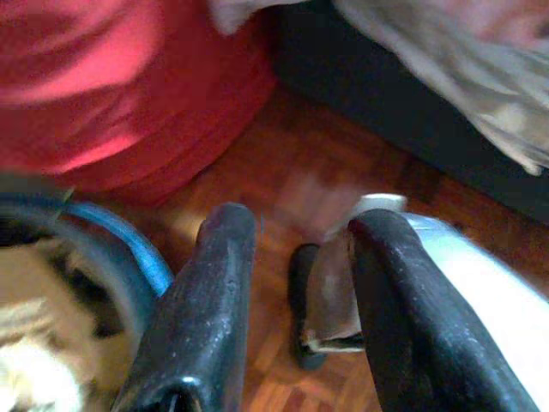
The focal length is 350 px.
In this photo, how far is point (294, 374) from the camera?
0.58m

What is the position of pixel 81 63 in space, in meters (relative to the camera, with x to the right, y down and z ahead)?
(-0.137, -0.094, 0.242)

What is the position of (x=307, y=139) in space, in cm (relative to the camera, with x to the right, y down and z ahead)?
(5.1, -10.8, 62.6)

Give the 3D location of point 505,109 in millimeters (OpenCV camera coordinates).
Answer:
(244, -97, 374)

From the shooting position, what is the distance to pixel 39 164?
0.30 metres

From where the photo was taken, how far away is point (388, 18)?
0.36 m

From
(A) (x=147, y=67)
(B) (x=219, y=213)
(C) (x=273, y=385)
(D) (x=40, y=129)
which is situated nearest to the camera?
(B) (x=219, y=213)

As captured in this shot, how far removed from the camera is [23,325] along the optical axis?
0.43 meters

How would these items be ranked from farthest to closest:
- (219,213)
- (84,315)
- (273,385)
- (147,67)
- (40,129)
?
(273,385) → (84,315) → (147,67) → (40,129) → (219,213)

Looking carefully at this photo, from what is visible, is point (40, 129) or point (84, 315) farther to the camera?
point (84, 315)

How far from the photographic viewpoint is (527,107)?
1.184 feet

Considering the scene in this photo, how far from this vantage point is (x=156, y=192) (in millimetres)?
519

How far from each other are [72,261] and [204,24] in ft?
0.98

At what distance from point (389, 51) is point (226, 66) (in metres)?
0.20

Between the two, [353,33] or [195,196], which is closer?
[353,33]

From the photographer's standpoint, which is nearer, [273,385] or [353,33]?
[353,33]

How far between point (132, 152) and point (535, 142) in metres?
0.44

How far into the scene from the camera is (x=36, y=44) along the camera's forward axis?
7.87 inches

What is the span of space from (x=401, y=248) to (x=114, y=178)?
391mm

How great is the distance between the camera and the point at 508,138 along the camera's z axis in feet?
1.28

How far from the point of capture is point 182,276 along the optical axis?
0.217 ft

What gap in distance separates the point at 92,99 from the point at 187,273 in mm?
260

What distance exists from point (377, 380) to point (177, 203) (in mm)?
568
